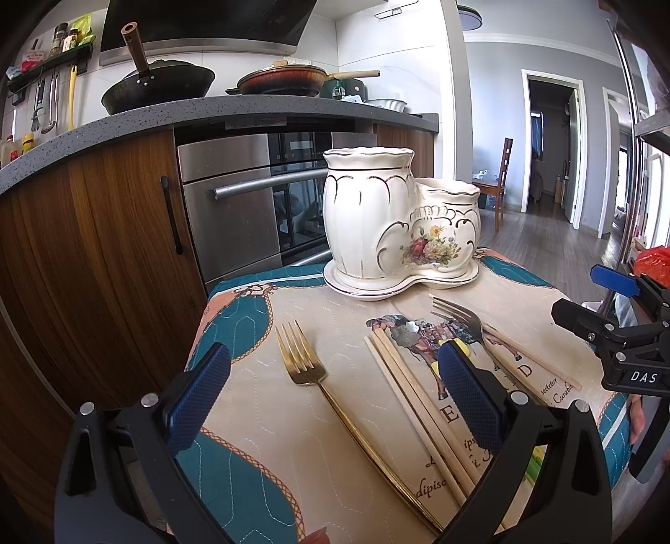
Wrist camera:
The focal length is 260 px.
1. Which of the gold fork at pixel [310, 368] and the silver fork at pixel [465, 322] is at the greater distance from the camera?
The silver fork
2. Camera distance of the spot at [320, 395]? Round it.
17 cm
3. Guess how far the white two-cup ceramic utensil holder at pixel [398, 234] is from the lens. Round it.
22 cm
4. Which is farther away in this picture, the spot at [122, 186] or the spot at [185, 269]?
The spot at [185, 269]
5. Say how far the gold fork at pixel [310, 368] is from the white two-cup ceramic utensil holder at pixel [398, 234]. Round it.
14 cm
